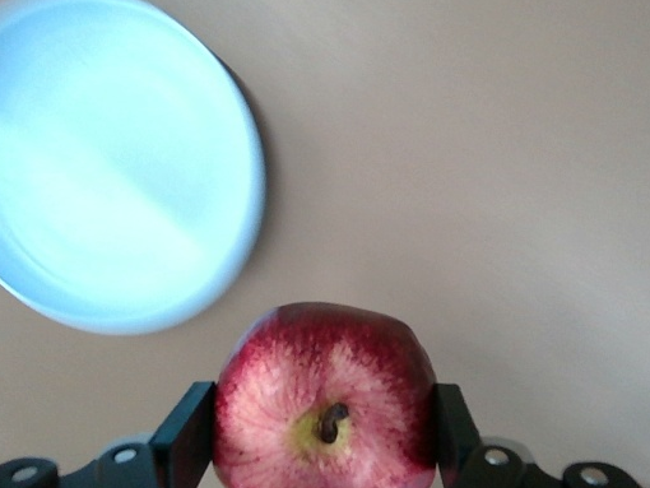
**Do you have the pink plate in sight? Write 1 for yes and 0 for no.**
0

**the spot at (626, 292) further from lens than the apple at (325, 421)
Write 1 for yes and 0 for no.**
1

